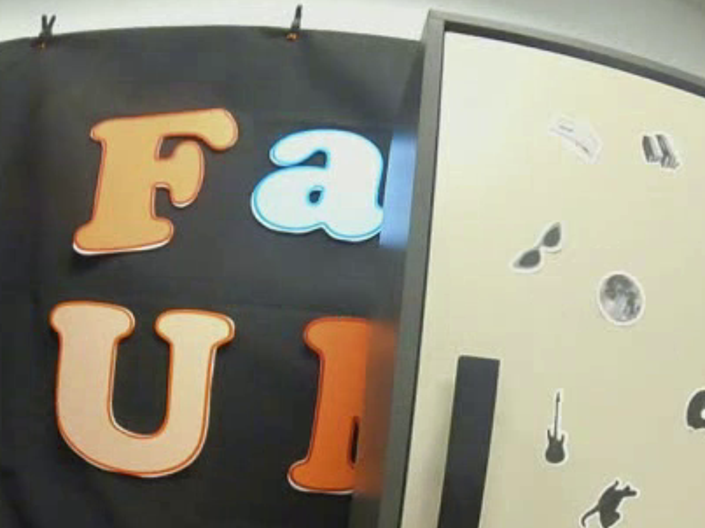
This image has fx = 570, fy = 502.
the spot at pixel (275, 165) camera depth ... 95.3cm
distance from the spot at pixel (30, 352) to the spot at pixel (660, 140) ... 94.5cm
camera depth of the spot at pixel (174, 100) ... 98.9cm
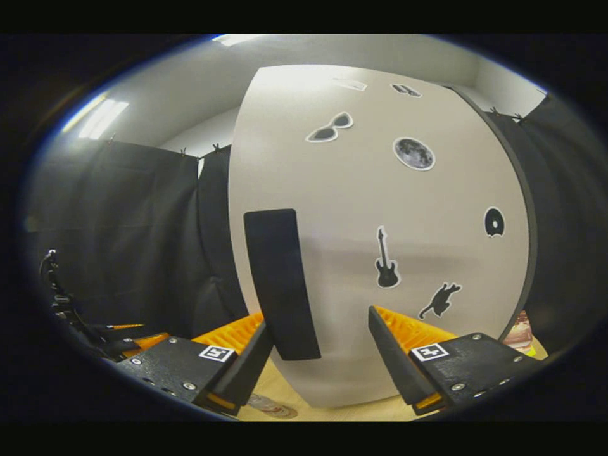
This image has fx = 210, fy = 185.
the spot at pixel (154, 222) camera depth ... 98.9cm
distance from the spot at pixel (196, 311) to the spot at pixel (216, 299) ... 17.6cm
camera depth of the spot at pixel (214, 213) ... 120.1cm
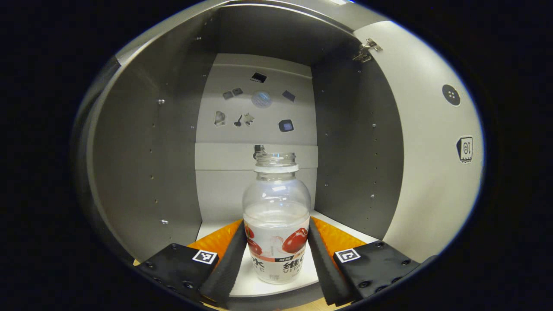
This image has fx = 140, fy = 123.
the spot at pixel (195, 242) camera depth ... 8.1cm
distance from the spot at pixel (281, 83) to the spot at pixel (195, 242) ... 48.2cm
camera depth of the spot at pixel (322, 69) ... 37.4cm
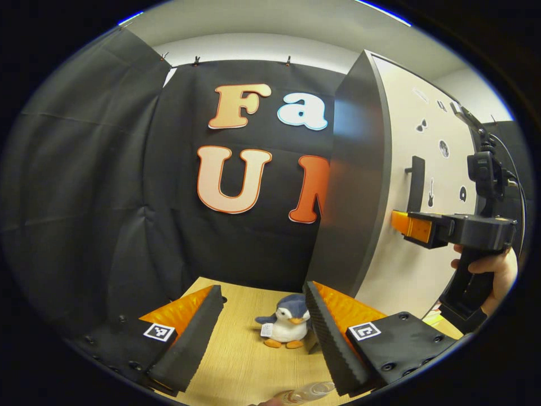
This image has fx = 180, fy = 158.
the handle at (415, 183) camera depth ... 22.5cm
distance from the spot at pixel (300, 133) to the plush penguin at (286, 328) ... 81.3cm
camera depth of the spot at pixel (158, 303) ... 68.9cm
